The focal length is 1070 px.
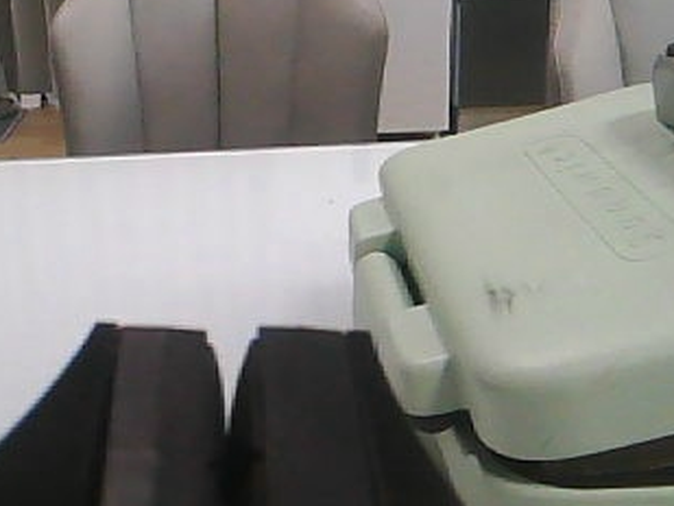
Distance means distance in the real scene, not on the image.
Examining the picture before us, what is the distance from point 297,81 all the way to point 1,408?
3.747 ft

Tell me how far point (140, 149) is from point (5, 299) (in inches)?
39.54

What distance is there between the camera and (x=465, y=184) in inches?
20.04

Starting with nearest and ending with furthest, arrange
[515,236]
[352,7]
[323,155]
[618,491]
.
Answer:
[618,491] → [515,236] → [323,155] → [352,7]

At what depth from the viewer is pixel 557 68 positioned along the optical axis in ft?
4.32

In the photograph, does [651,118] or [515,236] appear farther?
[651,118]

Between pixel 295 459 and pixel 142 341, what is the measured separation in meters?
0.03

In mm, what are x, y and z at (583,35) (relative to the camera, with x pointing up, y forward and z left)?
(268, 1335, -301)

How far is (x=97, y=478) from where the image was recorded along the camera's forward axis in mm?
88

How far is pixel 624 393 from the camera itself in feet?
1.18

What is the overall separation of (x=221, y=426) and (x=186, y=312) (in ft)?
1.79

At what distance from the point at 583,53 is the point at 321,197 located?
62.6 cm

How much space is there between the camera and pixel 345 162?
0.90 m

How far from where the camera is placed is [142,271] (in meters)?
0.70

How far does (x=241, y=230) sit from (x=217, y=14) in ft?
3.13

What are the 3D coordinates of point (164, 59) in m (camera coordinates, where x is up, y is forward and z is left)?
(0.298, 1.620, 0.265)

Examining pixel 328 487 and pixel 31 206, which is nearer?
pixel 328 487

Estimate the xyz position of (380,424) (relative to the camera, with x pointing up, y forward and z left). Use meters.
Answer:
(-0.015, 0.100, -0.004)

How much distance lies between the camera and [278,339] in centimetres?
11.3

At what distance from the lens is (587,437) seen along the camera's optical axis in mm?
362

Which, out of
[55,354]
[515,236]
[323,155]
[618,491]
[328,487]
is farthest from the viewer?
[323,155]

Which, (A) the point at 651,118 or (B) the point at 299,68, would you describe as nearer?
(A) the point at 651,118

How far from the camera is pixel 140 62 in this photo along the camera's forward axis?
1.61 meters
